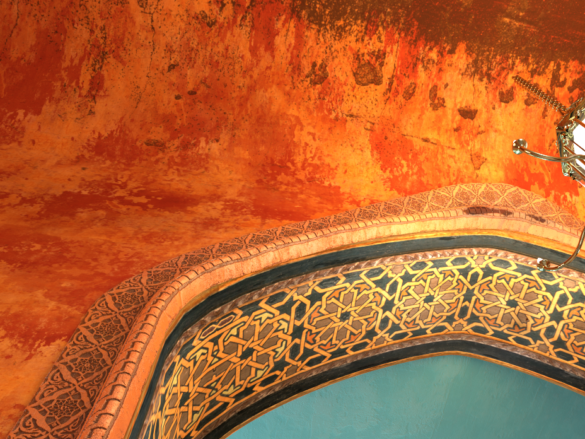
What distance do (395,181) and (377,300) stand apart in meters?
0.83

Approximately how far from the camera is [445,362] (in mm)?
4154

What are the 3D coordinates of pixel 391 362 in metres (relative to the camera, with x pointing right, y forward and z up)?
(0.73, 3.86, -1.06)

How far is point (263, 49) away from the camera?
394 cm

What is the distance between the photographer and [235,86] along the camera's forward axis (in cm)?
393

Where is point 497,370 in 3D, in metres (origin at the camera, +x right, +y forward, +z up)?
(1.71, 4.18, -1.26)

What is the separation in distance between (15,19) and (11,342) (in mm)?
2536

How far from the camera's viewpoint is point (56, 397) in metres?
1.89

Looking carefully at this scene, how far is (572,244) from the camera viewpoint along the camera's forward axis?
134 inches

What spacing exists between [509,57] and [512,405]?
9.60 ft

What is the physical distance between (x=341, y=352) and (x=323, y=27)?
224cm

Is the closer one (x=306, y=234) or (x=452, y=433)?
(x=306, y=234)

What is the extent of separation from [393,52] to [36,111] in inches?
90.0

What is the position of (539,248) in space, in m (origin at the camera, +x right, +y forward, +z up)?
(1.71, 3.51, -0.19)

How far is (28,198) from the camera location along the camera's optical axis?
3163mm

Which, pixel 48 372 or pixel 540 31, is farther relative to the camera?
pixel 540 31

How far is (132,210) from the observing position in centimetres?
317

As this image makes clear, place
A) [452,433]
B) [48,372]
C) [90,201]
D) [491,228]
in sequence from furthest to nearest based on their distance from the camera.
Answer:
[452,433], [491,228], [90,201], [48,372]

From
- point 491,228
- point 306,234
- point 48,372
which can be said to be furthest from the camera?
point 491,228

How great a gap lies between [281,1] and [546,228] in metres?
2.38

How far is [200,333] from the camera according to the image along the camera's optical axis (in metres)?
2.66

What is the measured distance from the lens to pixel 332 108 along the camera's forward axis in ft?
12.9

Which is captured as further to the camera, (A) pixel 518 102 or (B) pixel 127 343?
(A) pixel 518 102
